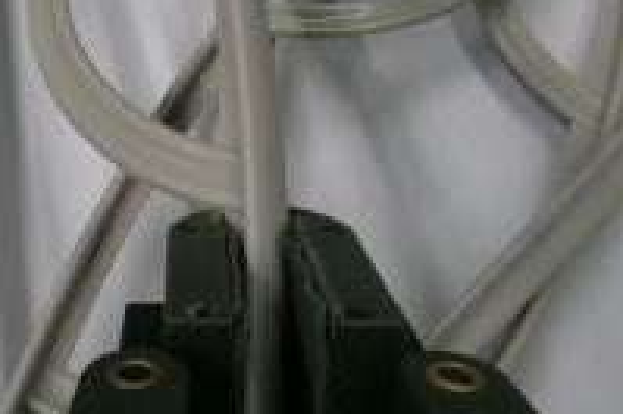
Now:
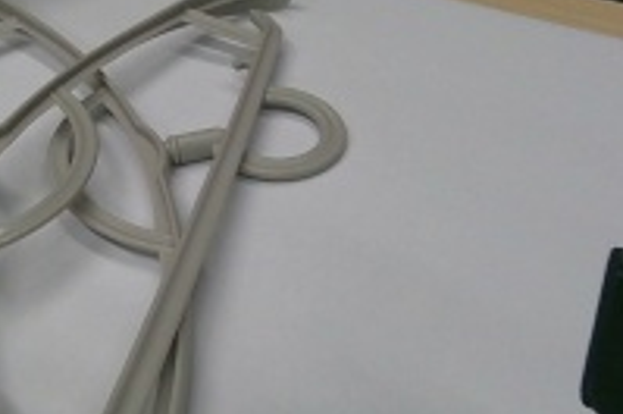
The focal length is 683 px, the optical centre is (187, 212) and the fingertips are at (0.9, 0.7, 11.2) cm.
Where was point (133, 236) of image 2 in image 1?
[544, 78]
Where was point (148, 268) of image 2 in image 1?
[544, 132]
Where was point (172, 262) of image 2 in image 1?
[591, 152]
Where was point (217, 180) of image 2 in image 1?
out of view
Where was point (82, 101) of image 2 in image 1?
out of view
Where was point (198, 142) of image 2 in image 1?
out of view
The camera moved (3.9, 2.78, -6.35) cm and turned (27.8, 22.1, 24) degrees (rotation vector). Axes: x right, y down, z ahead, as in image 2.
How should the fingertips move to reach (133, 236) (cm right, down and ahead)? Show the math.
Same point in image 1: (544, 78)
Lens distortion: small
Corrected for the turn = (544, 78) rotated by (-27.8, -22.1, -24) degrees = (245, 339)
Disparity in x = 245 - 133 = 112 px
Pixels from centre = 245 - 187 = 58 px
Depth = (focal length * move right - pixels from centre * move ahead) / disparity = (683 * 3.9 - 58 * (-6.35)) / 112 = (2663.7 - (-368.3)) / 112 = 3032 / 112 = 27.1 cm
Right of the camera = (x - centre x) * depth / focal length = (133 - 187) * 27.1 / 683 = -2.1 cm
Down from the camera = (y - centre y) * depth / focal length = (236 - 212) * 27.1 / 683 = 1.0 cm
Offset = (right, down, depth) - fingertips = (-2.1, 1.0, 27.1) - (0.9, 0.7, 11.2) = (-3.0, 0.3, 15.9) cm
If I closed now, would that point be between the fingertips? no
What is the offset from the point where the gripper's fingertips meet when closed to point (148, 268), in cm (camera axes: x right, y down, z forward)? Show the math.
Same point in image 1: (544, 132)
Lens distortion: small
Corrected for the turn = (544, 132) rotated by (-27.8, -22.1, -24) degrees = (270, 382)
Disparity in x = 270 - 148 = 122 px
Pixels from centre = 270 - 187 = 83 px
Depth = (focal length * move right - pixels from centre * move ahead) / disparity = (683 * 3.9 - 83 * (-6.35)) / 122 = (2663.7 - (-527.05)) / 122 = 3190.75 / 122 = 26.2 cm
Right of the camera = (x - centre x) * depth / focal length = (148 - 187) * 26.2 / 683 = -1.5 cm
Down from the camera = (y - centre y) * depth / focal length = (268 - 212) * 26.2 / 683 = 2.1 cm
Offset = (right, down, depth) - fingertips = (-1.5, 2.1, 26.2) - (0.9, 0.7, 11.2) = (-2.4, 1.4, 15.0) cm
If I closed now, would that point be between the fingertips? no
